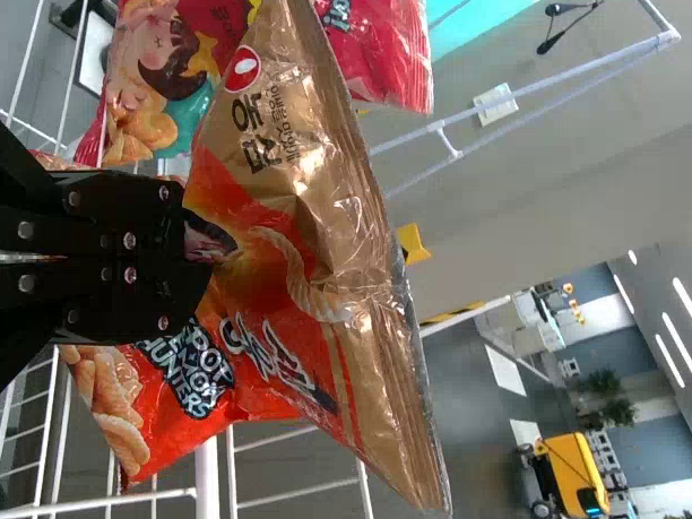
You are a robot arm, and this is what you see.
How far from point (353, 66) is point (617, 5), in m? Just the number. 1.51
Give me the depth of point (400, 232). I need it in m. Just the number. 1.45
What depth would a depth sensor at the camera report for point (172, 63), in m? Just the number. 0.26
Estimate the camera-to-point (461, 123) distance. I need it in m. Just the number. 1.46
